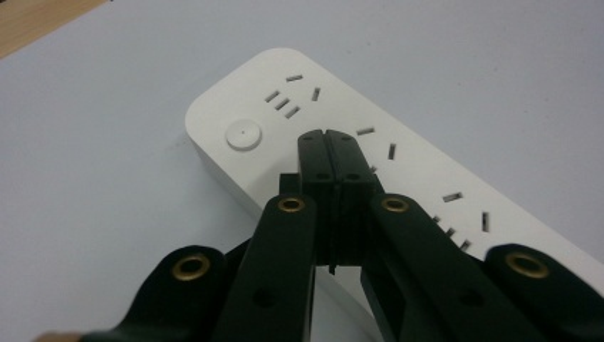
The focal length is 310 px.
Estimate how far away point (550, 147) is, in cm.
15.8
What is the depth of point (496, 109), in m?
0.169
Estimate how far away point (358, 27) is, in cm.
20.0
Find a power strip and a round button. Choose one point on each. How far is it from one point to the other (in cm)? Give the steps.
Power strip: pixel (428, 177), depth ≈ 11.9 cm
Round button: pixel (242, 133), depth ≈ 12.8 cm
Offset in the image plane ≈ 7.5 cm
Depth offset = 12.8 - 11.9 = 0.9 cm
Total distance = sqrt(offset in the image plane^2 + depth offset^2) = sqrt(7.5^2 + 0.9^2) = 7.6 cm
